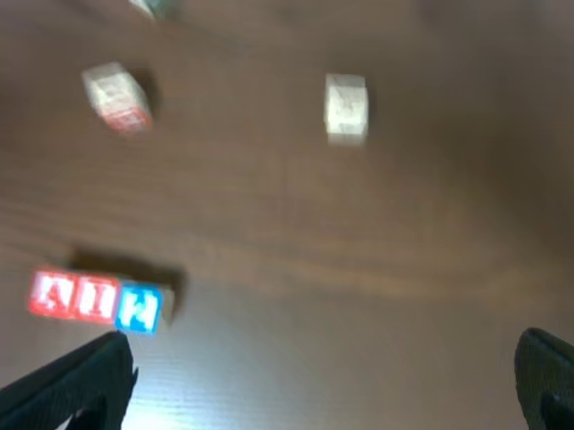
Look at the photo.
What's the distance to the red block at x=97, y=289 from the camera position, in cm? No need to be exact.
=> 28 centimetres
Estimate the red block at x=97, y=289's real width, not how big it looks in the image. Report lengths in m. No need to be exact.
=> 0.03 metres
